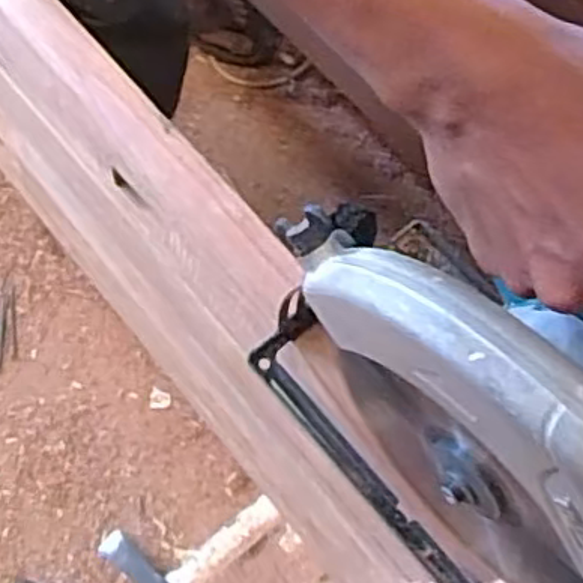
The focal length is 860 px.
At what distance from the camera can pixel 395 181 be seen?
1.276 m

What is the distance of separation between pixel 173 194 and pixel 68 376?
2.257 feet

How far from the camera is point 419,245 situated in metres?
0.492

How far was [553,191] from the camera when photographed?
27.1cm

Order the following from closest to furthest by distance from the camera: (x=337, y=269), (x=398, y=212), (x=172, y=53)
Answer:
1. (x=337, y=269)
2. (x=172, y=53)
3. (x=398, y=212)

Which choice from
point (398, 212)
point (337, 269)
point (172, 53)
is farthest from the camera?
point (398, 212)

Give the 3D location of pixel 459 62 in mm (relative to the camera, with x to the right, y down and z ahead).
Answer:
(51, -71, 266)

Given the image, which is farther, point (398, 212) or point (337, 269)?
point (398, 212)

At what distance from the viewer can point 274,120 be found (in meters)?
1.266

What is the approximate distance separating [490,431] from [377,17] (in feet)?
0.454

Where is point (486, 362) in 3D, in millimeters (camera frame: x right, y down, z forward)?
(61, 22, 278)

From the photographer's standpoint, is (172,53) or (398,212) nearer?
(172,53)

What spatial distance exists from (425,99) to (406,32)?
2.5 centimetres

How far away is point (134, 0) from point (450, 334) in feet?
1.295

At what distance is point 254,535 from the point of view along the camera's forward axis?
1021 mm

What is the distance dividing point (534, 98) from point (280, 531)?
827 mm

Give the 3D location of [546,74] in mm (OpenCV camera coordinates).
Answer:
(77, -67, 266)

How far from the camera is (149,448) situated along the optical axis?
3.597 ft

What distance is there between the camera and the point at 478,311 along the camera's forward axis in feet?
0.953

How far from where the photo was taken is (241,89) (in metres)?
1.283

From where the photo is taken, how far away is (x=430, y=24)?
26.3 centimetres
